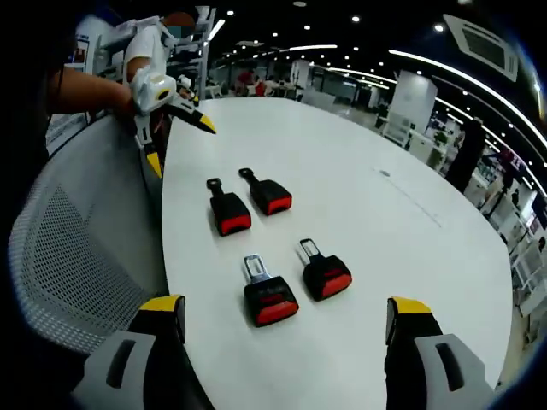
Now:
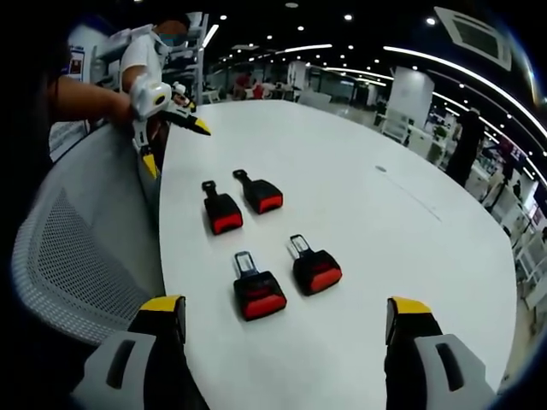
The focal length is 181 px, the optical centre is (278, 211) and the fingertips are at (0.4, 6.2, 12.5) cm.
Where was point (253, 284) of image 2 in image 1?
[265, 290]
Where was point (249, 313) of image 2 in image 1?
[260, 319]
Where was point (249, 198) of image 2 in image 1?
[257, 198]
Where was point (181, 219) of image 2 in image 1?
[186, 219]
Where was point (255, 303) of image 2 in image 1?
[267, 310]
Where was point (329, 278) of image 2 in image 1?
[340, 283]
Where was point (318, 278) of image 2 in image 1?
[330, 284]
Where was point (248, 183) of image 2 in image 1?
[255, 182]
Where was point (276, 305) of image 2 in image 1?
[288, 311]
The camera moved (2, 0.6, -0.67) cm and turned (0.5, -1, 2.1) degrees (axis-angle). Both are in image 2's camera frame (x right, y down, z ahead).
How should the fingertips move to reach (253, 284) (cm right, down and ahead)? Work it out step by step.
Match in image 1: (265, 290)
Lens distortion: small
Corrected for the turn = (265, 290) rotated by (-0.5, 1, -2.1) degrees = (271, 292)
Parallax in x = 271 − 253 = 18 px
Pixels from centre = 271 − 278 = -7 px
Depth = (focal length × move right − pixels from centre × move ahead) / parallax = (181 × 2 − (-7) × (-0.67)) / 18 = (362 − 4.69) / 18 = 357.31 / 18 = 19.9 cm
Right of the camera ≈ -3.0 cm
Down from the camera ≈ 8.6 cm
From the fingertips = (right, down, depth) − fingertips = (-3.0, 8.6, 19.9) − (0.4, 6.2, 12.5) = (-3.4, 2.4, 7.4) cm
Between the fingers? no
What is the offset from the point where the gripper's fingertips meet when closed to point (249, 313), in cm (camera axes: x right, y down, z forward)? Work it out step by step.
Match in image 1: (260, 319)
Lens distortion: too large to triangulate
Depth ≈ 17.1 cm
Right of the camera ≈ -3.2 cm
Down from the camera ≈ 11.0 cm
From the fingertips = (right, down, depth) − fingertips = (-3.2, 11.0, 17.1) − (0.4, 6.2, 12.5) = (-3.6, 4.8, 4.6) cm
Between the fingers? no
